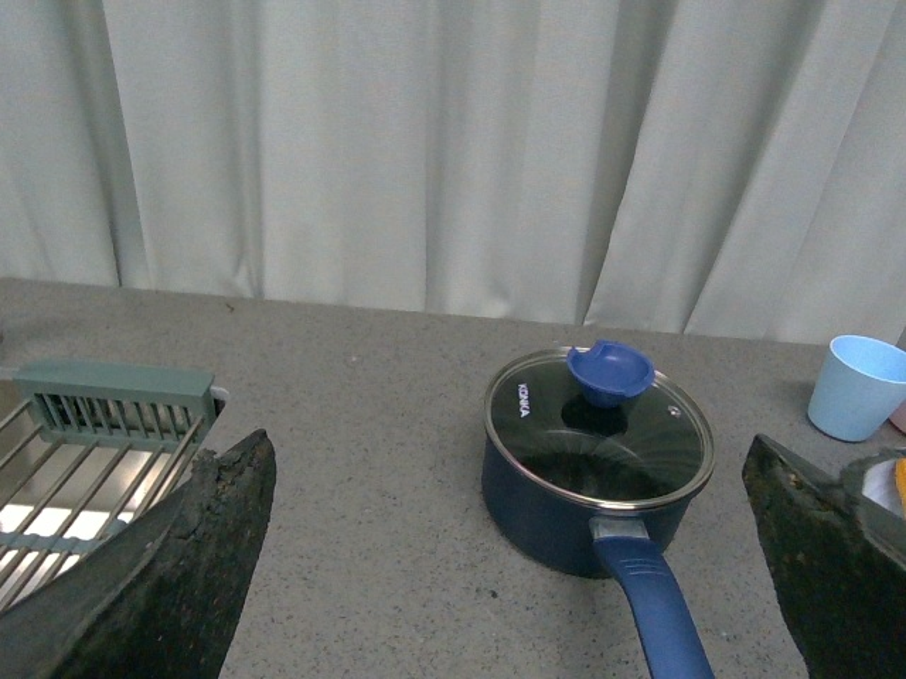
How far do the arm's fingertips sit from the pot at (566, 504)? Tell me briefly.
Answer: 27.7 cm from the fingertips.
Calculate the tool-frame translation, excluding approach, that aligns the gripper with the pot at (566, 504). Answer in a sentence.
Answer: It's 6.3 cm right and 19.8 cm down in the gripper's frame.
